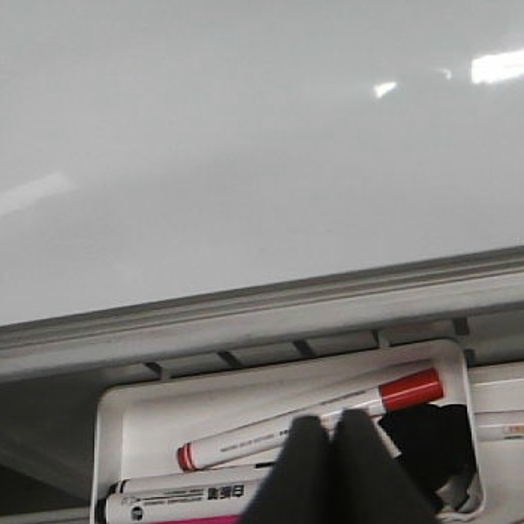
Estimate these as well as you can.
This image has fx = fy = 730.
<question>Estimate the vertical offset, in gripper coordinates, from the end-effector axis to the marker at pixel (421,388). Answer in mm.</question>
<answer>down: 113 mm</answer>
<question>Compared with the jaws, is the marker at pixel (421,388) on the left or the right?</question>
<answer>right</answer>
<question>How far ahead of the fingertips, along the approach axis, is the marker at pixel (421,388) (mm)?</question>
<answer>222 mm</answer>
